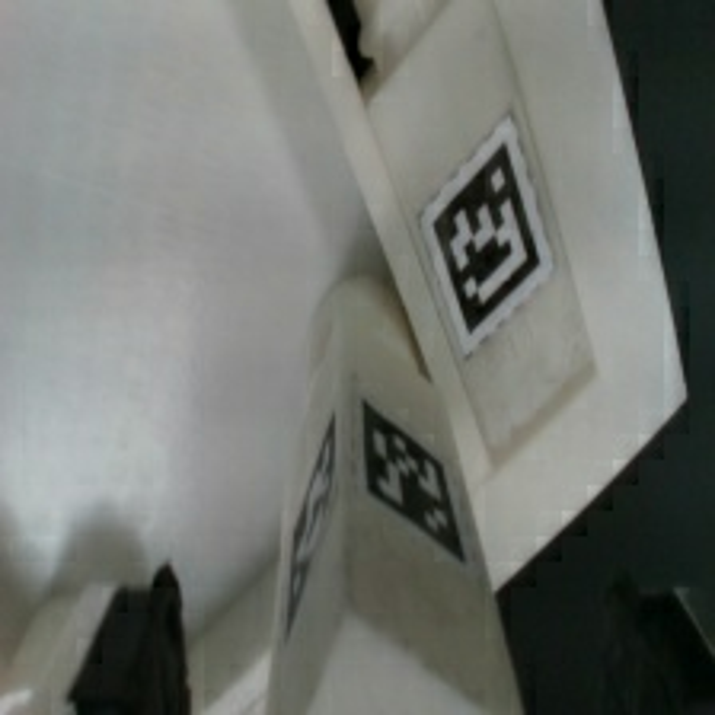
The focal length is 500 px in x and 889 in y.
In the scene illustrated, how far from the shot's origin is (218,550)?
168 millimetres

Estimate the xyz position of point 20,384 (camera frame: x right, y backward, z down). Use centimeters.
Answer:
(-10.1, -15.0, 0.5)

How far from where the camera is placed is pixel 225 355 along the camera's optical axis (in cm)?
15.3

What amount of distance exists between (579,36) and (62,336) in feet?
0.48

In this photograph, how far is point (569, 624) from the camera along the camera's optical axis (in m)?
0.19

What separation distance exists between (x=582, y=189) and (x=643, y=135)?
0.04m

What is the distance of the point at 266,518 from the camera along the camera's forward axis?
0.545 feet

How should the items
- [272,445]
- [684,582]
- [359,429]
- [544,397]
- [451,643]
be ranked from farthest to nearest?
[684,582] > [272,445] > [544,397] > [359,429] > [451,643]

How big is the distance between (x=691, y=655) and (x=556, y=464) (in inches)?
2.67

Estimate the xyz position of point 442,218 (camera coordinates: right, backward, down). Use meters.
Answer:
(0.019, -0.122, -0.018)

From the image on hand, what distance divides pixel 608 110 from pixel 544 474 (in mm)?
56

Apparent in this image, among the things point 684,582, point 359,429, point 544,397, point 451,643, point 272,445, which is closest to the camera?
point 451,643

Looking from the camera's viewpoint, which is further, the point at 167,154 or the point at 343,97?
the point at 167,154

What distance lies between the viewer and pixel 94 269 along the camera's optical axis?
0.14 metres

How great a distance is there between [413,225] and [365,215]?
27mm

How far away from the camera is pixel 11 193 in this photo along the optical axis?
137 mm

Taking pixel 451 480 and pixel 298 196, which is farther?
pixel 298 196

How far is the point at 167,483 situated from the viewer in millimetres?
161

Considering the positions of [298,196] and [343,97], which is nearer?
[343,97]

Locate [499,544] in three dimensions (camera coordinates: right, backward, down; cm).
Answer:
(3.9, -14.4, 3.1)

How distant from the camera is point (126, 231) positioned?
14.2 cm

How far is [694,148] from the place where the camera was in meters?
0.15

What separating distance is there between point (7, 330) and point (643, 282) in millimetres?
175
